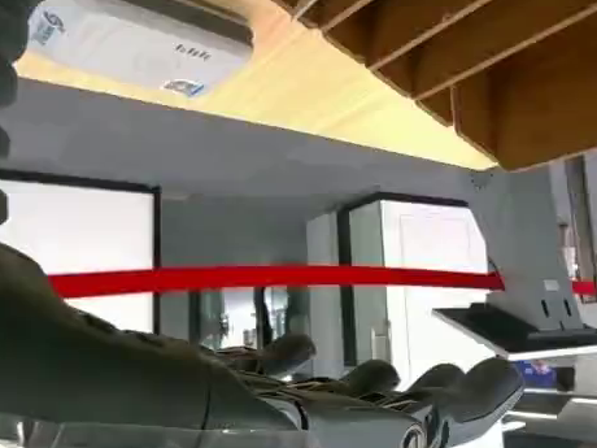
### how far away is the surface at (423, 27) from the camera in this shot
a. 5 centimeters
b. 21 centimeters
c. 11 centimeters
b. 21 centimeters

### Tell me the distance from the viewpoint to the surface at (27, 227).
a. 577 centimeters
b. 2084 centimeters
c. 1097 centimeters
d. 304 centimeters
d. 304 centimeters

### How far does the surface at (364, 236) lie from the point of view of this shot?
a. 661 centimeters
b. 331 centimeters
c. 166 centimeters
b. 331 centimeters

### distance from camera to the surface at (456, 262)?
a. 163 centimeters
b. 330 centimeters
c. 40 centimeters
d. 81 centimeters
b. 330 centimeters

